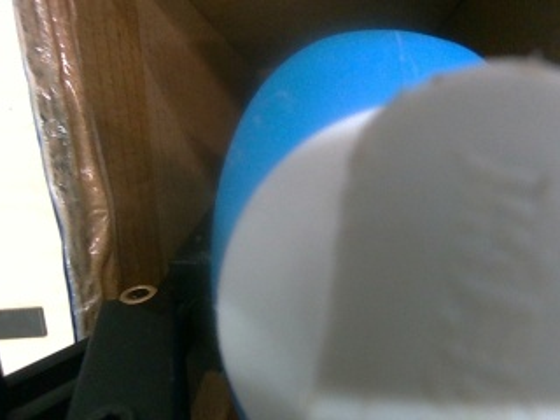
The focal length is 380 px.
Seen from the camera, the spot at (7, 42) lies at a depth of 254mm.
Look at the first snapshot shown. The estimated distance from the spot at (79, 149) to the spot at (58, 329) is 261mm.
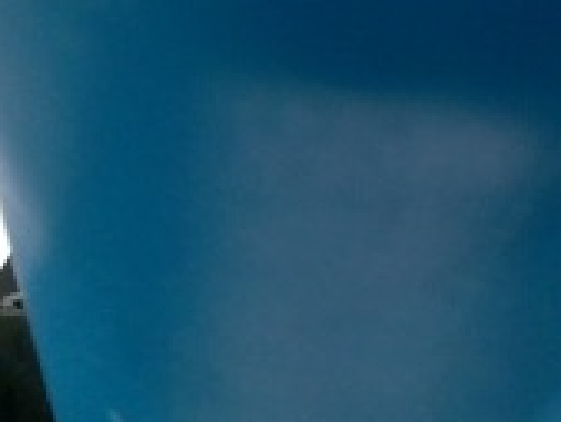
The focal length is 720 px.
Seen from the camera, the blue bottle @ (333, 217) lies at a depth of 42mm.
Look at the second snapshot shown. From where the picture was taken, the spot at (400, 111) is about 37mm away.
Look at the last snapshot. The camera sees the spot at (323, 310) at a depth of 48mm.
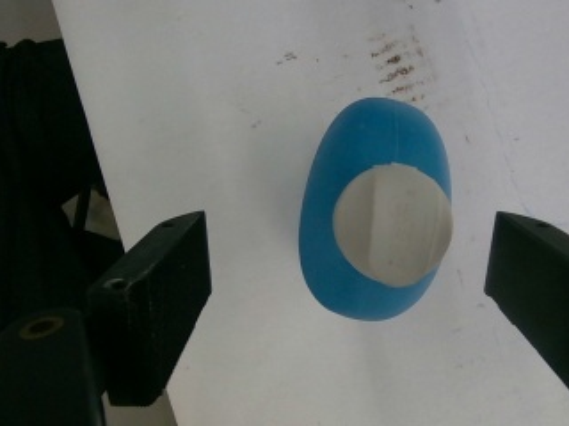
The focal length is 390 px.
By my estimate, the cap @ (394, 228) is 96mm from the camera.
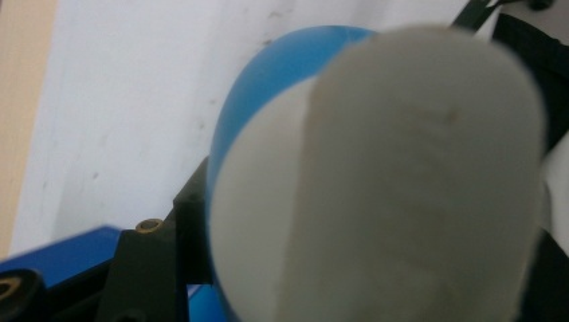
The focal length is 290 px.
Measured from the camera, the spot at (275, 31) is 336mm away.
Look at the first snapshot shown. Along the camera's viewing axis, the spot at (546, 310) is 52mm out.
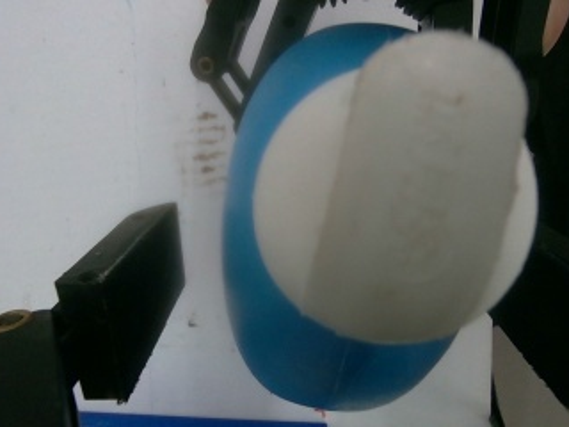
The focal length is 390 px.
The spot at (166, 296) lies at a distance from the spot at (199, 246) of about 244mm.
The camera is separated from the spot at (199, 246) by 335mm.
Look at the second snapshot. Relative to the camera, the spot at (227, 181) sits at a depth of 41mm.
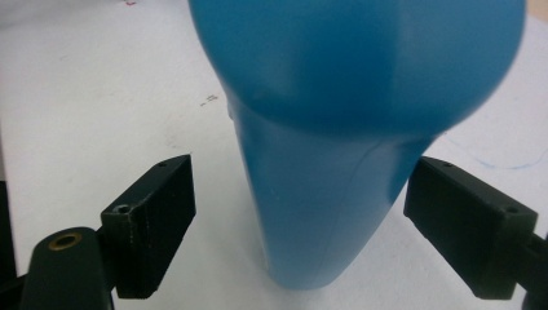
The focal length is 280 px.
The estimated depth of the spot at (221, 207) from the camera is 191mm.
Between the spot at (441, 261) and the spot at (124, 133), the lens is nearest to the spot at (441, 261).
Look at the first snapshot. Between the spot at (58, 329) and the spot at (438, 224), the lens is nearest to the spot at (438, 224).
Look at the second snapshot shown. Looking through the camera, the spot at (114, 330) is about 52mm away.
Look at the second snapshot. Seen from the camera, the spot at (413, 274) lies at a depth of 45mm.
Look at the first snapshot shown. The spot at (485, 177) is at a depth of 53mm.
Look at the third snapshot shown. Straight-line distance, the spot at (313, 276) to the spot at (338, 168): 38mm.
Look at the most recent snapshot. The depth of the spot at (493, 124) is 223mm.
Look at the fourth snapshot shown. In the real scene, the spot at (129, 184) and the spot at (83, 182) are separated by 60mm, point to point.
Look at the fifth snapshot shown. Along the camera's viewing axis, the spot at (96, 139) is 337mm out.
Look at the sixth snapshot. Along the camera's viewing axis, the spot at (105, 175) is 206mm out.
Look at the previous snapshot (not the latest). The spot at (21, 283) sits 349mm from the camera.
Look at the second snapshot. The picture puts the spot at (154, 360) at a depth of 53mm.
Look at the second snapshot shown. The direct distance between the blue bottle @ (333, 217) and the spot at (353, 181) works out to 3mm.
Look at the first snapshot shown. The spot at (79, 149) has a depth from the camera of 65mm.
